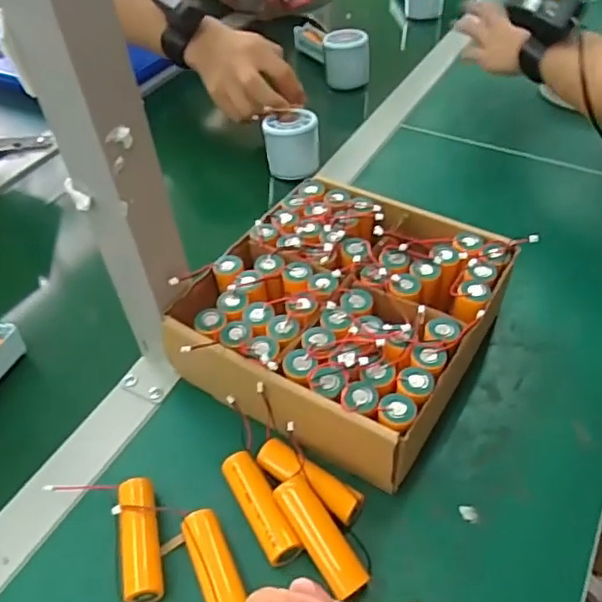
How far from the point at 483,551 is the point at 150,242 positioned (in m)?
0.281

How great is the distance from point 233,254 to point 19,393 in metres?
0.217

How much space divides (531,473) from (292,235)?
9.25 inches

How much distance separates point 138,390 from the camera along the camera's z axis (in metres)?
0.450

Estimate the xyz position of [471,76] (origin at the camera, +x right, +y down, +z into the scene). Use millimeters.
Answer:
(237, -312, 818)

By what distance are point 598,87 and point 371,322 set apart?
30.9cm

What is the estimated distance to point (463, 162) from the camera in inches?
28.22

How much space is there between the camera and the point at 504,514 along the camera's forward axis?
1.213 feet

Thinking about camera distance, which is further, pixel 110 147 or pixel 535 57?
pixel 535 57

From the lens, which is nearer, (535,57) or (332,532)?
(332,532)

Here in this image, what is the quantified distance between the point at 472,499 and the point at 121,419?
9.93 inches

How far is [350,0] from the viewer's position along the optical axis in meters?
1.014

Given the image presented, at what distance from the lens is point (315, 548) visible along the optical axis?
1.128 feet

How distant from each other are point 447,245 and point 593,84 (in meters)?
0.211

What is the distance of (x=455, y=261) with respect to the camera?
16.87 inches

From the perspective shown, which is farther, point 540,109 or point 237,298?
point 540,109

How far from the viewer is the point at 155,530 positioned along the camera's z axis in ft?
1.190

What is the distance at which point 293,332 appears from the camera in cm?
38.8

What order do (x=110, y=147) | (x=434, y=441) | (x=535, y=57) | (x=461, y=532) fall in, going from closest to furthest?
(x=110, y=147) < (x=461, y=532) < (x=434, y=441) < (x=535, y=57)

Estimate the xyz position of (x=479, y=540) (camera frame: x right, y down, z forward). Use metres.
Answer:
(0.110, 0.147, 0.362)

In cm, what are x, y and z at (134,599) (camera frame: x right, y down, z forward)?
(-9.4, 16.8, 33.2)

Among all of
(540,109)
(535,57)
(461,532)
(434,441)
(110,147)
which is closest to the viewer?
(110,147)

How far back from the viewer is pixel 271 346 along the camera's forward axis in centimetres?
37.8
